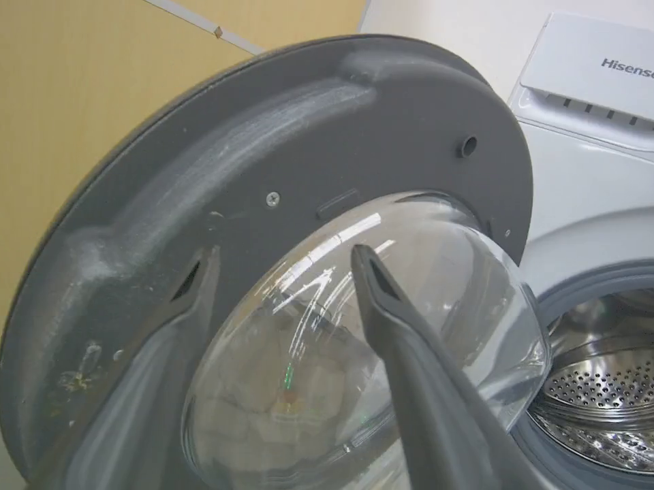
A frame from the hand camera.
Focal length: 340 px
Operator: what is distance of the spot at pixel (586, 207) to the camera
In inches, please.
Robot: 15.7in
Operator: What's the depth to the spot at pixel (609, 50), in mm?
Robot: 368mm
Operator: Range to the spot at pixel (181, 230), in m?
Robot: 0.130m
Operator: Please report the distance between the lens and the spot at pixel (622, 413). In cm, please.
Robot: 62.8cm
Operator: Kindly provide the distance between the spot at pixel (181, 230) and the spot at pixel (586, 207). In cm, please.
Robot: 44.5cm
